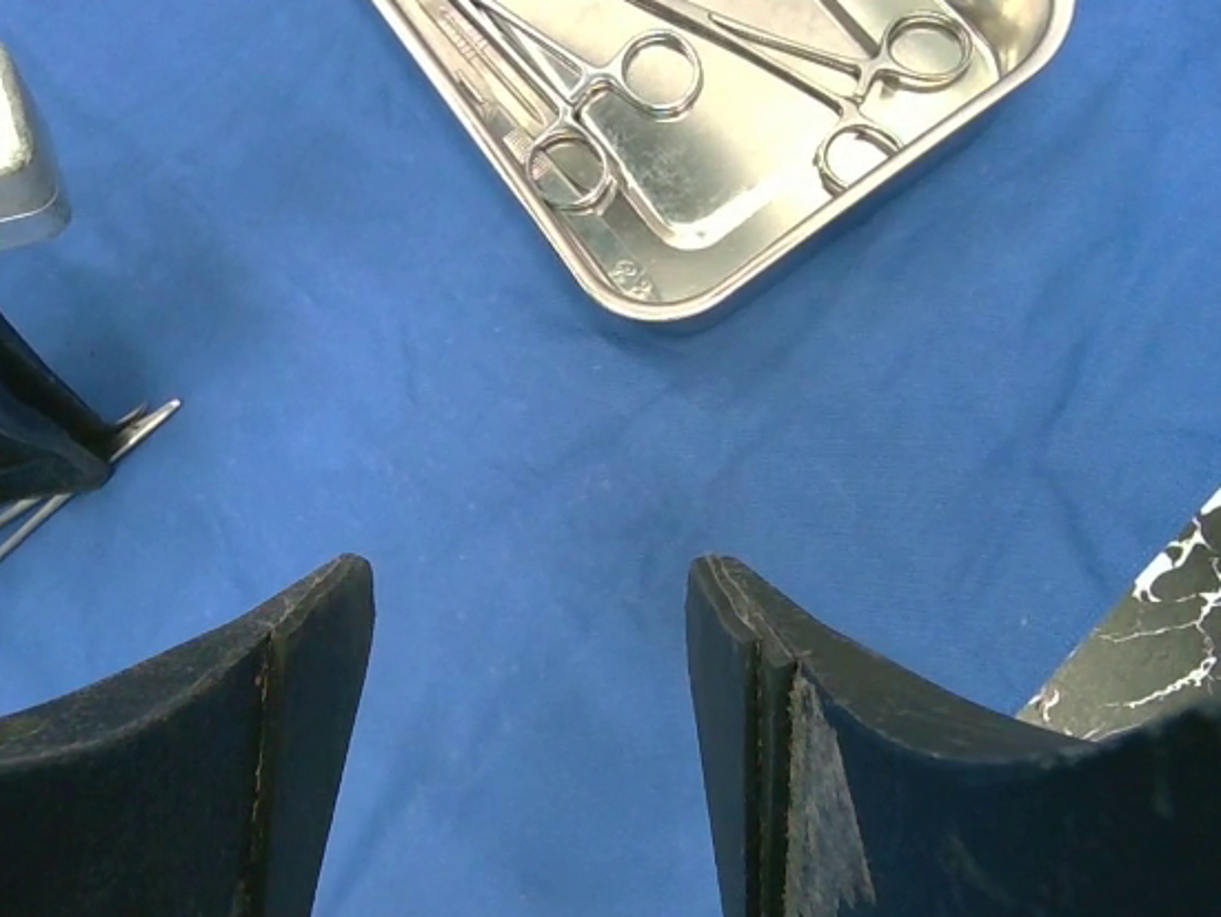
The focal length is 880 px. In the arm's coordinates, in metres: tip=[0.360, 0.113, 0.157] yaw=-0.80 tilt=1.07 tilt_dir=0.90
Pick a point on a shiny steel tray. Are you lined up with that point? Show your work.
Shiny steel tray: pixel (718, 192)
Spot straight below the gripper: (635, 596)
Gap right in the image ≈ 0.031 m
Gap up in the image ≈ 0.134 m
Image right, in the arm's axes = (cos(yaw), sin(yaw)) = (cos(-0.80), sin(-0.80)) = (0.697, -0.717)
Image up, in the arm's axes = (-sin(yaw), cos(yaw)) = (0.717, 0.697)
Move = gap right * image right + gap up * image up = 0.031 * (0.697, -0.717) + 0.134 * (0.717, 0.697) = (0.118, 0.071) m
New position = tip + move = (0.360, 0.113) + (0.118, 0.071) = (0.478, 0.184) m
Length of the move = sqrt(0.118^2 + 0.071^2) = 0.138 m
Lined up (within 0.02 m)? 0.138 >= 0.02, so no
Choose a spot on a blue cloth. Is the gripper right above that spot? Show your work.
Blue cloth: pixel (984, 396)
Spot straight below the gripper: (635, 596)
Gap right in the image ≈ 0.108 m
Gap up in the image ≈ 0.058 m
Image right, in the arm's axes = (cos(yaw), sin(yaw)) = (cos(-0.80), sin(-0.80)) = (0.697, -0.717)
Image up, in the arm's axes = (-sin(yaw), cos(yaw)) = (0.717, 0.697)
Move = gap right * image right + gap up * image up = 0.108 * (0.697, -0.717) + 0.058 * (0.717, 0.697) = (0.117, -0.037) m
New position = tip + move = (0.360, 0.113) + (0.117, -0.037) = (0.477, 0.076) m
Length of the move = sqrt(0.117^2 + (-0.037)^2) = 0.123 m
Lined up (within 0.02 m)? 0.123 >= 0.02, so no
